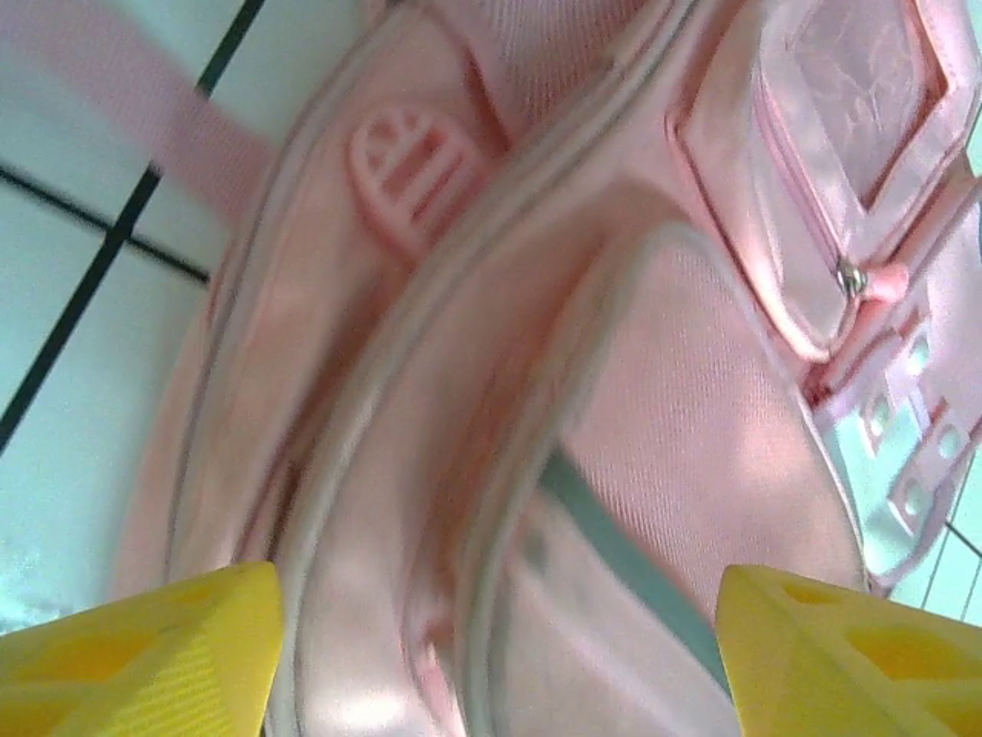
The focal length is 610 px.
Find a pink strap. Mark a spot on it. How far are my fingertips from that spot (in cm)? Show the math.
Where the fingertips would meet: at (497, 593), depth ≈ 9.4 cm
Pink strap: at (77, 39), depth ≈ 14.1 cm
Ahead = object depth − fingertip depth = 14.1 − 9.4 = 4.7 cm
Right of the fingertips ≈ -9.8 cm
Down from the fingertips ≈ -11.2 cm
Total distance = √(ahead² + right² + down²) = √(4.7² + (-9.8)² + (-11.2)²) = 15.6 cm
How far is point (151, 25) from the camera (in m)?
0.149
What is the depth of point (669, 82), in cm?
17.0
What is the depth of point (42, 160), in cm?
14.1
